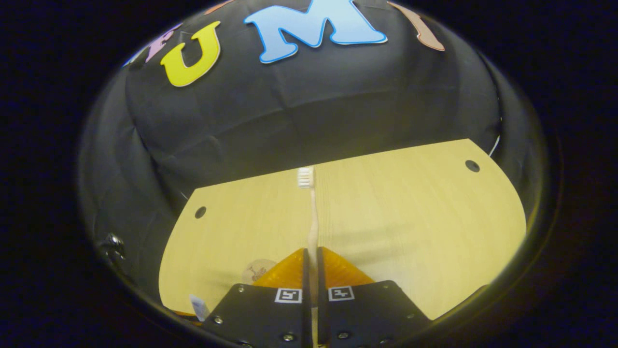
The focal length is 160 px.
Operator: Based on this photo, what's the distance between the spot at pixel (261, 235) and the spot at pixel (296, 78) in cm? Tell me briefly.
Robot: It comes to 44.0 cm.
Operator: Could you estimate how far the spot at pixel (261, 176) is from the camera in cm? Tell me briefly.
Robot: It's 47.9 cm away.
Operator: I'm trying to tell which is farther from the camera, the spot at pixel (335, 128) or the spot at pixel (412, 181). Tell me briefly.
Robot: The spot at pixel (335, 128), it's more distant.
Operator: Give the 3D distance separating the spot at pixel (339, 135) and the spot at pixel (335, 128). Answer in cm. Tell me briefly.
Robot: Looks like 2.5 cm.
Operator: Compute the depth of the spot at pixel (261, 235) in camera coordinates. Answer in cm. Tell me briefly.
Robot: 29.6 cm or so.
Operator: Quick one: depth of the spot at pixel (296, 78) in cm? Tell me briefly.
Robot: The depth is 32.7 cm.
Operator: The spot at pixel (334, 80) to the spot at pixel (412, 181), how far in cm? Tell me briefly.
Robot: It comes to 34.1 cm.
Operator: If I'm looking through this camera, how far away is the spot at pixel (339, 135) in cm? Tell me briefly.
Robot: The spot at pixel (339, 135) sits about 42.6 cm away.
